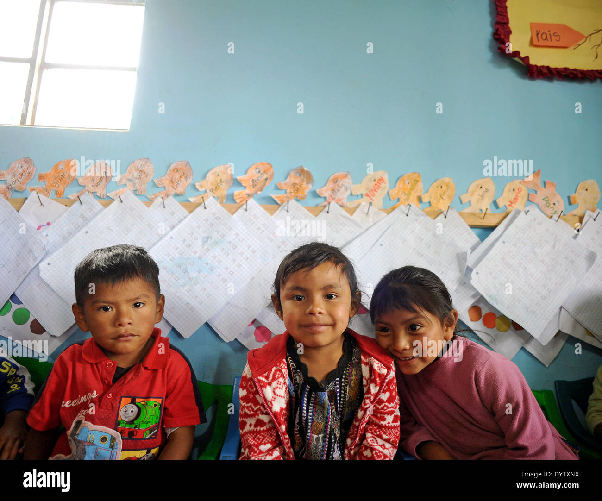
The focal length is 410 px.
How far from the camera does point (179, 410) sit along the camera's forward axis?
1.00 metres

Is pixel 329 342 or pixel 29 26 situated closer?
pixel 329 342

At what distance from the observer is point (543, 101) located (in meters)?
1.39

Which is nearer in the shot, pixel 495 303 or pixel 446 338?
pixel 446 338

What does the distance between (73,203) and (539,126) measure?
153cm

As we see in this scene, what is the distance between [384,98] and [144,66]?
31.6 inches

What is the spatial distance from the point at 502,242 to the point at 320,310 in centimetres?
70

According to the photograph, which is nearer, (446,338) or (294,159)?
(446,338)

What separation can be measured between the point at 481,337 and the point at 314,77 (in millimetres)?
991

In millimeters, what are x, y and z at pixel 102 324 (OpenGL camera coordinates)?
(-474, -177, -984)

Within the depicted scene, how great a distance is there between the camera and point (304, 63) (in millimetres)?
1383

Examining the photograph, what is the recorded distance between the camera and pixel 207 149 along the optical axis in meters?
1.32

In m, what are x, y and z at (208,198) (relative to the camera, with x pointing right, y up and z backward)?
(-0.29, 0.16, -1.29)

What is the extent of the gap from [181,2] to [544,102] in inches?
50.2

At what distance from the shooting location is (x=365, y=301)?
4.05 ft

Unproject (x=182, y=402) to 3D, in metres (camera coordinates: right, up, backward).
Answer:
(-0.29, -0.37, -1.02)

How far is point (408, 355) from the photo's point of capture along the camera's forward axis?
3.31ft

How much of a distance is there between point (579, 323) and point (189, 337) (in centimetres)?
119

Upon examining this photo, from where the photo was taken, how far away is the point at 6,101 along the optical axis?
140 cm

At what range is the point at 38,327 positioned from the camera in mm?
1225

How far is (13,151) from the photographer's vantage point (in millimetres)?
1308
